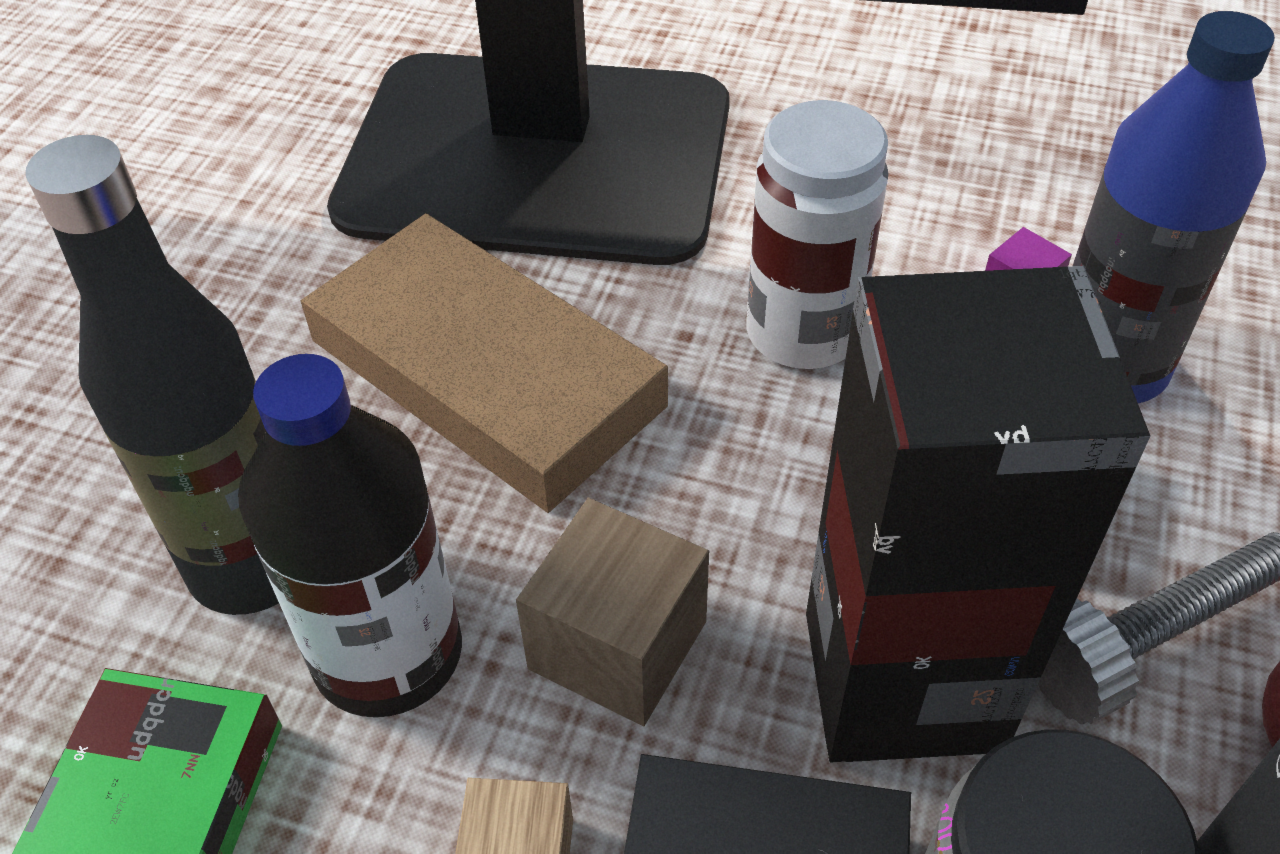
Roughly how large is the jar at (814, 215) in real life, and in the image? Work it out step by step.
Actual span ≈ 13.5 cm
Opposite edges: (790, 366), (834, 101)
Span in the image = √((834 - 790)² + (366 - 101)²) = 269 px
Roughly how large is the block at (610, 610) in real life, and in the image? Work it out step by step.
Actual span ≈ 7.8 cm
Opposite edges: (571, 690), (652, 526)
Span in the image = √((652 - 571)² + (690 - 526)²) = 183 px
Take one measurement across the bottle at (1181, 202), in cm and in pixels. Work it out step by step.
Actual span ≈ 6.2 cm
Opposite edges: (1104, 168), (1238, 228)
Span in the image = √((1238 - 1104)² + (228 - 168)²) = 147 px
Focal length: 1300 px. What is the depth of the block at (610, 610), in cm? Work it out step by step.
Distance = focal length · actual span / span in the image = 1300 · 7.8 / 183 = 55.4 cm
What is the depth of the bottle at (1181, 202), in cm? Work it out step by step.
Distance = focal length · actual span / span in the image = 1300 · 6.2 / 147 = 54.8 cm
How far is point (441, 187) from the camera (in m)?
0.75
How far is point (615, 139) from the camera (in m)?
0.78
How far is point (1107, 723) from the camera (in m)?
0.54
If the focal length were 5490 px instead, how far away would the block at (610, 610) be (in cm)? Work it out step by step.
Distance = focal length · actual span / span in the image = 5490 · 7.8 / 183 = 234.0 cm
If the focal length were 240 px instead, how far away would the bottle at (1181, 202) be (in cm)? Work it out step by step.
Distance = focal length · actual span / span in the image = 240 · 6.2 / 147 = 10.1 cm
